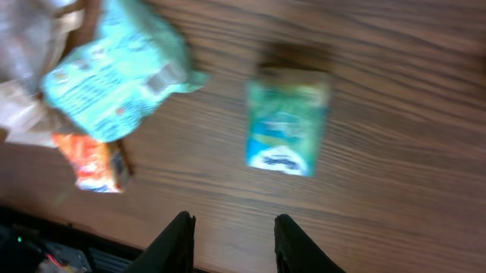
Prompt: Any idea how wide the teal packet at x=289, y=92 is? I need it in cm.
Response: 4.7

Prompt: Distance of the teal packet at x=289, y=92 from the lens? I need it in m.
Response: 0.148

